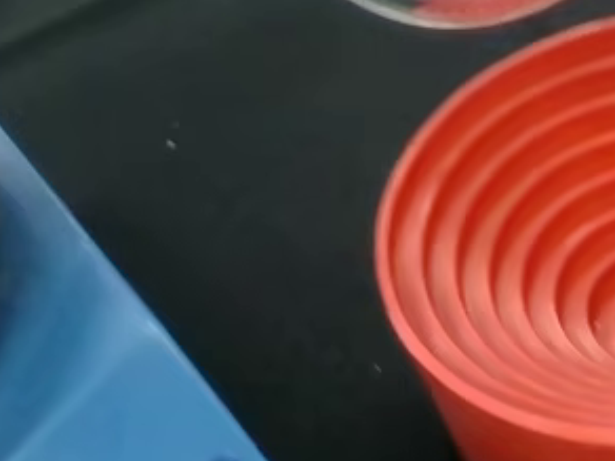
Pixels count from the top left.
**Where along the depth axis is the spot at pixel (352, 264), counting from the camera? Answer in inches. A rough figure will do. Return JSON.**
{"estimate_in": 12}

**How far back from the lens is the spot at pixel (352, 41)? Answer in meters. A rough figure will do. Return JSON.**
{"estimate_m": 0.36}

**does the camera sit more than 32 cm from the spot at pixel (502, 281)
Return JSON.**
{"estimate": false}

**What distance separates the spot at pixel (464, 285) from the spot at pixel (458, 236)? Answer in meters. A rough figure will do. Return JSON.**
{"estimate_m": 0.01}

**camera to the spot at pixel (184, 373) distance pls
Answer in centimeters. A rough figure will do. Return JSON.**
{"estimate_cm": 21}

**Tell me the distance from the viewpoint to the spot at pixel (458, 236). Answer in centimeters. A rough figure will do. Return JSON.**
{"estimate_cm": 24}

